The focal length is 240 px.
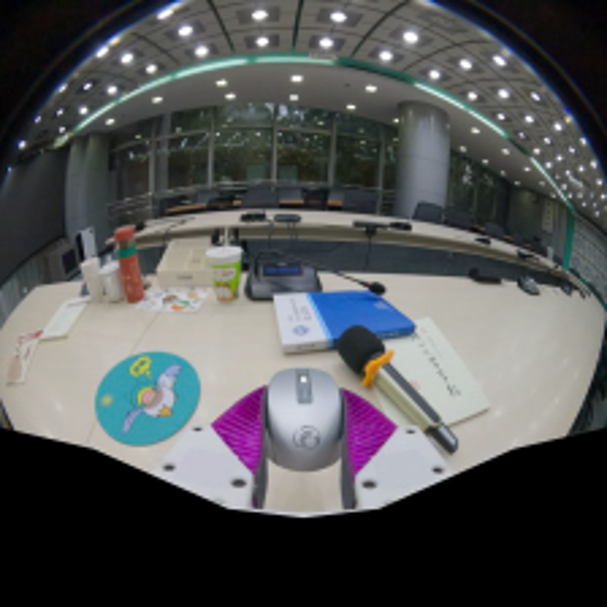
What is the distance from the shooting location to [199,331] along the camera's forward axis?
1.588 feet

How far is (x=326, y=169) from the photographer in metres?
4.811

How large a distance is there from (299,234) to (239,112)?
4361mm

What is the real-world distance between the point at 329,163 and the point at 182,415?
5.632 m

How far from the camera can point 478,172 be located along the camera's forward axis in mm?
4931

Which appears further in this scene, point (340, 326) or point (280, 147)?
point (280, 147)

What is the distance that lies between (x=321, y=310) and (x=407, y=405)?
0.299 metres

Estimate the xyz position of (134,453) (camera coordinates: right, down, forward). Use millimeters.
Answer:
(-239, 213, 208)

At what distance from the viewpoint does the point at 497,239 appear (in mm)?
2692

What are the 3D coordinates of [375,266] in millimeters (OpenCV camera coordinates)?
(892, -449, 2854)

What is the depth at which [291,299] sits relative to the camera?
23.16 inches

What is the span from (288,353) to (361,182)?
569.7cm

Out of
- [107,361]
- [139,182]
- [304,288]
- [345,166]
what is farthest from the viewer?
[345,166]

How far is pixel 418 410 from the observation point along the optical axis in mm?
277

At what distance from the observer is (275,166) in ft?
14.891

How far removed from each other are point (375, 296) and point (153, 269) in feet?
8.700

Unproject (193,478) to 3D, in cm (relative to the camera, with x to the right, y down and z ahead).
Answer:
(-4.0, 6.4, 6.1)

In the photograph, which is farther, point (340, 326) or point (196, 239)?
point (196, 239)

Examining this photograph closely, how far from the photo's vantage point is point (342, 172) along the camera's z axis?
4.898 m

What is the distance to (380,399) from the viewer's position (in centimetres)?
33.6

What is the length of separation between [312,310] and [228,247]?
268mm

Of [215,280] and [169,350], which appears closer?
[169,350]

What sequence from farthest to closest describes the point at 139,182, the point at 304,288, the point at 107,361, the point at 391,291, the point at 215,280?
the point at 139,182
the point at 391,291
the point at 304,288
the point at 215,280
the point at 107,361
